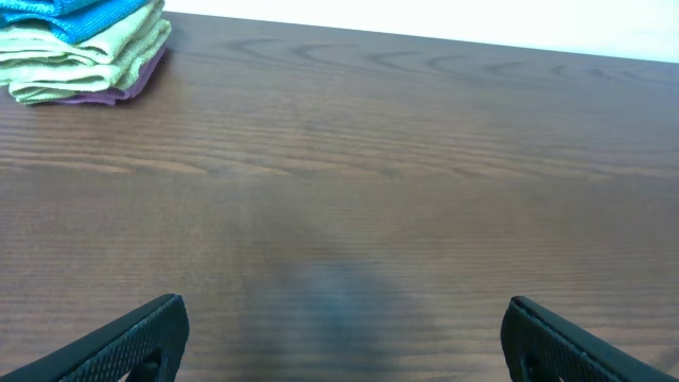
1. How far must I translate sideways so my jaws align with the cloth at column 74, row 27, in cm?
Roughly 22.2 cm left.
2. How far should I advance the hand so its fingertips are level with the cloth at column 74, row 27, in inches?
Something like 9.6 in.
